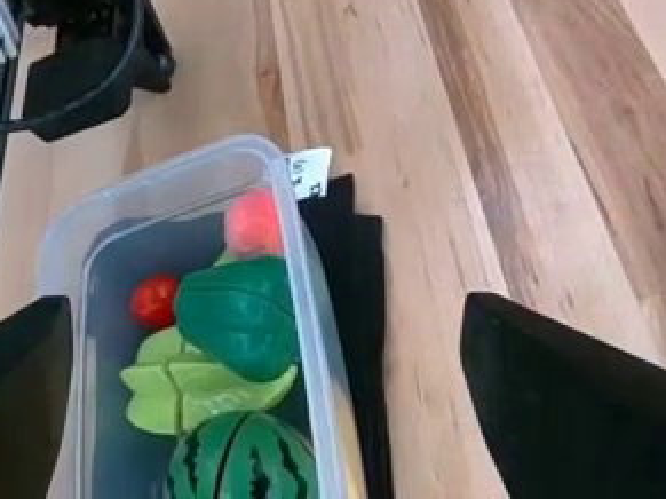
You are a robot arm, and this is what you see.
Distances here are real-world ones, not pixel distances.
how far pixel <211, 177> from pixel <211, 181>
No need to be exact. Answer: 3 millimeters.
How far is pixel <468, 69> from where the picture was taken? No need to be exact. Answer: 383 millimeters.
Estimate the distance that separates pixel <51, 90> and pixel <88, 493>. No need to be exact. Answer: 186 millimeters.
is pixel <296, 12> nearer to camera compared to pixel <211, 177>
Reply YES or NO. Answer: NO.
